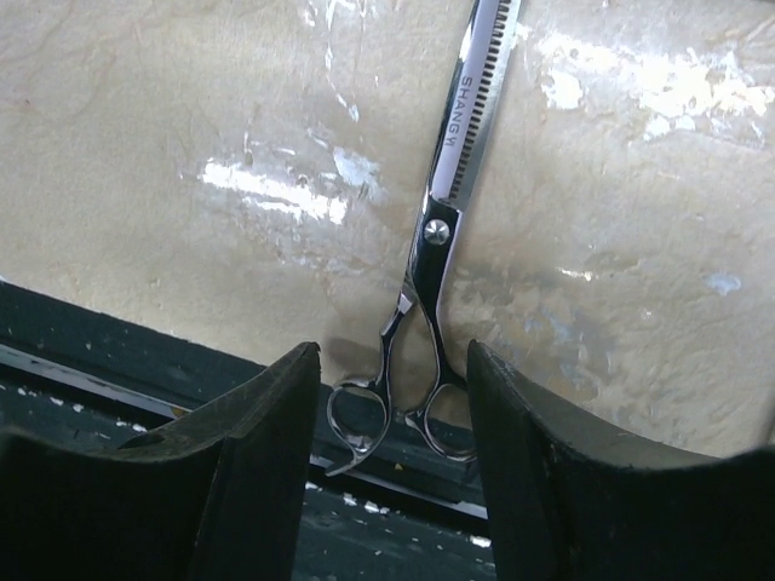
Q1. How far is the scissors @ x=491, y=30 from where the fingertips are? Tell me briefly.
A1. Close to 9.4 centimetres.

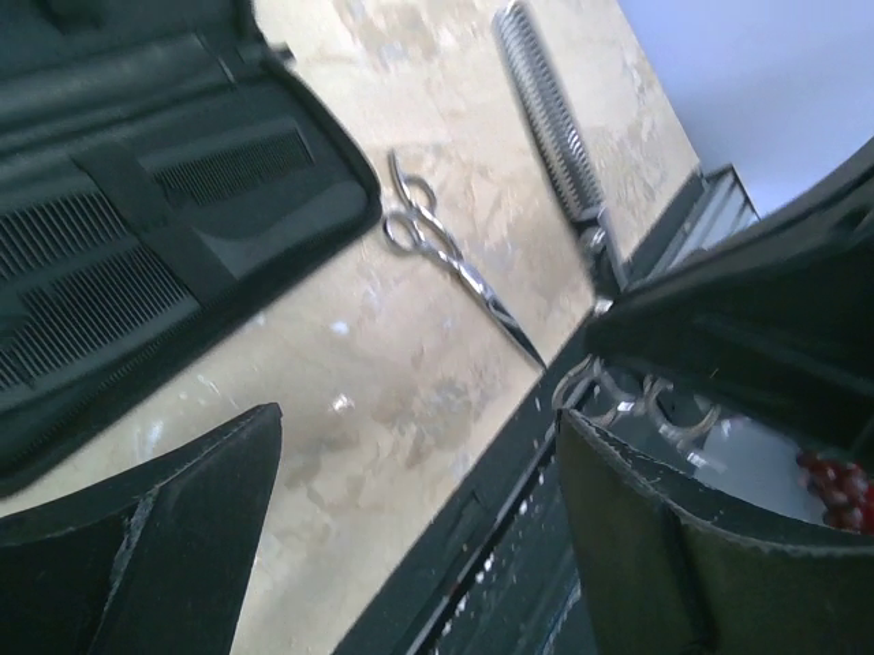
Q2. How far is the scissors @ x=404, y=225 from where the fingertips are? Tell me briefly.
A2. Close to 18.3 centimetres.

